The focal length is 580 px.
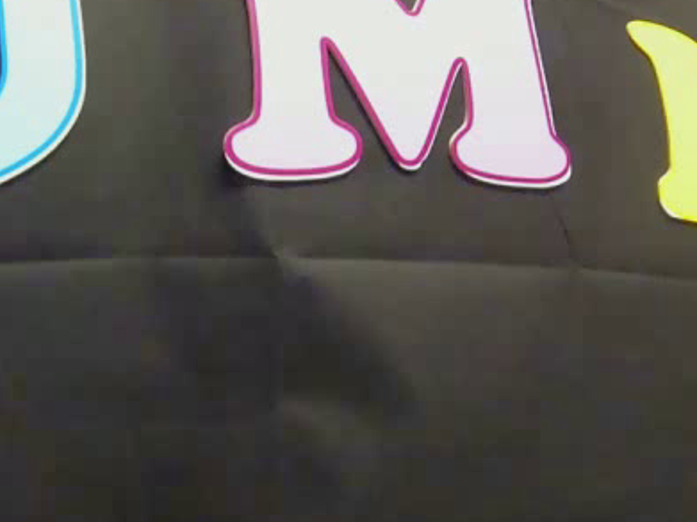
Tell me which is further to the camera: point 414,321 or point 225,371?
point 414,321

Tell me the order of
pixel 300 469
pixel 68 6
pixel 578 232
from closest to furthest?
pixel 68 6, pixel 300 469, pixel 578 232

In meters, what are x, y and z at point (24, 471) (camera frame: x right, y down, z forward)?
(-0.291, 0.217, 0.438)

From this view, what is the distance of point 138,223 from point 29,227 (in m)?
0.092

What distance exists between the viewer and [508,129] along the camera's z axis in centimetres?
56.2

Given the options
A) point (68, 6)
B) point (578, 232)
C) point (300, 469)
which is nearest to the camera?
point (68, 6)

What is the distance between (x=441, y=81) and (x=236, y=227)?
25.6 cm

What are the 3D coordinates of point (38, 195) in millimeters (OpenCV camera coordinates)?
(-247, -72, 432)

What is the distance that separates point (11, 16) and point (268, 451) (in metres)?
0.513

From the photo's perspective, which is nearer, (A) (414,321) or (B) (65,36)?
(B) (65,36)

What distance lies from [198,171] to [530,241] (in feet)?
1.078

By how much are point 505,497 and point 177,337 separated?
0.421 m

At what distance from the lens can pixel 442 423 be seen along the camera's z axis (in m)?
0.563

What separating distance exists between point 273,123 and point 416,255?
7.17 inches

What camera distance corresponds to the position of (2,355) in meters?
0.430

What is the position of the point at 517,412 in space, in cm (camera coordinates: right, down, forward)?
(18.9, 17.0, 59.2)

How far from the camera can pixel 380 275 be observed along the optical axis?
0.529m

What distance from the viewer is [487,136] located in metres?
0.555

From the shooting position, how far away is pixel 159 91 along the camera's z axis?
1.502 ft

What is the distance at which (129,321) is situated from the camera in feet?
1.521

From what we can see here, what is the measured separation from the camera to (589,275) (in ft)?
1.996

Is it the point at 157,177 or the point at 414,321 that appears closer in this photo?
the point at 157,177

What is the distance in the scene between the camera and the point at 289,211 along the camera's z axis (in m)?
0.499
